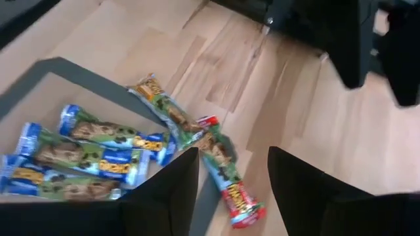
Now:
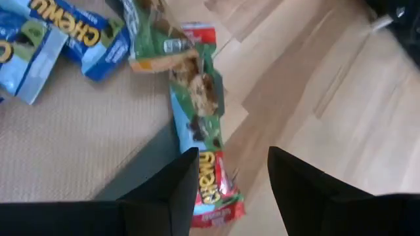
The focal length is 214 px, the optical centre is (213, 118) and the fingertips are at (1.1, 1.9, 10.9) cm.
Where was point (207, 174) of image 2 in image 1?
[237, 196]
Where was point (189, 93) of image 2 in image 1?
[214, 156]
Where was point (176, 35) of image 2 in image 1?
[197, 130]
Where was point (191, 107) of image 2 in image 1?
[216, 163]
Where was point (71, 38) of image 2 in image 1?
[152, 151]
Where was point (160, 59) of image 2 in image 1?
[194, 144]
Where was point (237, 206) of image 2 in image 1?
[260, 210]
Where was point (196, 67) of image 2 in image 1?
[213, 141]
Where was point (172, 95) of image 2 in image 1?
[205, 159]
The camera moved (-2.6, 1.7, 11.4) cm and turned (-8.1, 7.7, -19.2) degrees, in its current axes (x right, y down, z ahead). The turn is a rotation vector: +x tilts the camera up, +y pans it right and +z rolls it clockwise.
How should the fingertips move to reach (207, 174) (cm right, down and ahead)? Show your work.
In image 1: (237, 196)
Lens distortion: small
With the camera's turn undone = (237, 196) rotated by (8.1, -7.7, 19.2) degrees = (187, 162)
Parallax in x = 187 - 207 = -20 px
Pixels from centre = 187 - 213 = -26 px
Depth = (focal length * move right - pixels from centre * move ahead) / parallax = (214 * (-2.6) - (-26) * 11.4) / (-20) = (-556.4 - (-296.4)) / (-20) = -260 / (-20) = 13.0 cm
Right of the camera = (x - centre x) * depth / focal length = (207 - 213) * 13.0 / 214 = -0.4 cm
Down from the camera = (y - centre y) * depth / focal length = (174 - 118) * 13.0 / 214 = 3.4 cm
From the fingertips = (right, down, depth) - fingertips = (-0.4, 3.4, 13.0) - (1.1, 1.9, 10.9) = (-1.5, 1.5, 2.1) cm
Would the fingertips close on that exact spot? no
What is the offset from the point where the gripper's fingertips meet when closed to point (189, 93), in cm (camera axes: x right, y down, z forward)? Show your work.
In image 1: (214, 156)
Lens distortion: small
With the camera's turn undone = (214, 156) rotated by (8.1, -7.7, 19.2) degrees = (178, 120)
Parallax in y = 120 - 93 = 27 px
Pixels from centre = 120 - 118 = 2 px
Depth = (focal length * move down - pixels from centre * move ahead) / parallax = (214 * 1.7 - 2 * 11.4) / 27 = (363.8 - 22.8) / 27 = 341 / 27 = 12.6 cm
Right of the camera = (x - centre x) * depth / focal length = (189 - 213) * 12.6 / 214 = -1.4 cm
Down from the camera = (y - centre y) * depth / focal length = (93 - 118) * 12.6 / 214 = -1.5 cm
From the fingertips = (right, down, depth) - fingertips = (-1.4, -1.5, 12.6) - (1.1, 1.9, 10.9) = (-2.5, -3.4, 1.7) cm
Would the fingertips close on that exact spot? no
